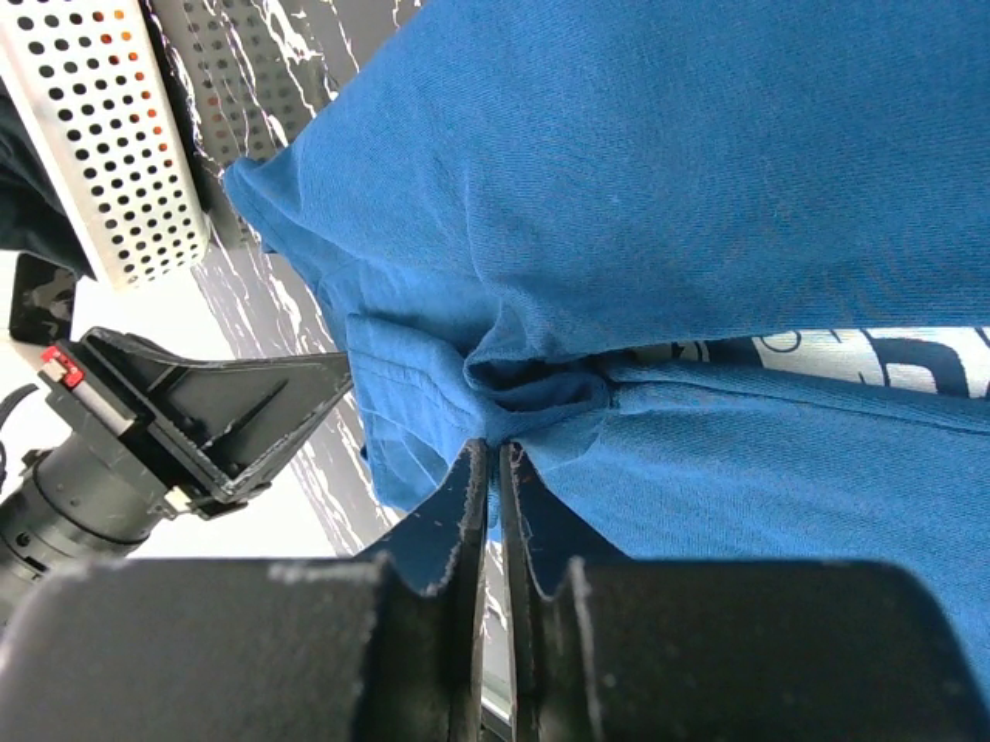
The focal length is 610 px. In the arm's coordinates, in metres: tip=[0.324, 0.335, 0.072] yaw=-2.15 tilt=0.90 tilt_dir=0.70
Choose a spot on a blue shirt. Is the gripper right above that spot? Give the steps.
Blue shirt: at (696, 186)
Going straight down, the gripper lands at: (624, 379)
Offset right in the image ≈ 0.011 m
Offset up in the image ≈ 0.060 m
Image right, in the arm's axes = (cos(yaw), sin(yaw)) = (cos(-2.15), sin(-2.15)) = (-0.547, -0.837)
Image up, in the arm's axes = (-sin(yaw), cos(yaw)) = (0.837, -0.547)
Move = offset right × image right + offset up × image up = 0.011 × (-0.547, -0.837) + 0.060 × (0.837, -0.547) = (0.044, -0.042) m
Goal = tip + move = (0.324, 0.335) + (0.044, -0.042) = (0.368, 0.293) m
Length of the move = √(0.044² + (-0.042)²) = 0.061 m
Lined up (within 0.02 m)? 0.061 ≥ 0.02, so no
